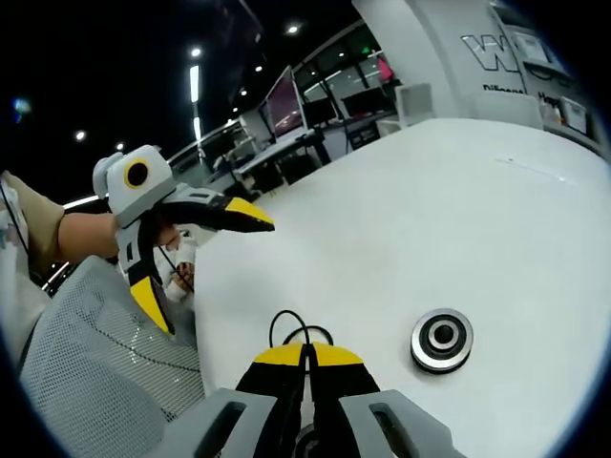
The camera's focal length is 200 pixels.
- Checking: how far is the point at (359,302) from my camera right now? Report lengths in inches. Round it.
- 6in
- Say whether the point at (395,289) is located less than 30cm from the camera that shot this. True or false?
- true
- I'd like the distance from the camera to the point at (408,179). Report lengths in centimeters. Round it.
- 30cm
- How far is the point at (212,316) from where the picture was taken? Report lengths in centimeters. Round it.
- 22cm
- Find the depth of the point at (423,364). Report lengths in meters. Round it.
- 0.09m
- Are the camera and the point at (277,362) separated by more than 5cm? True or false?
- true
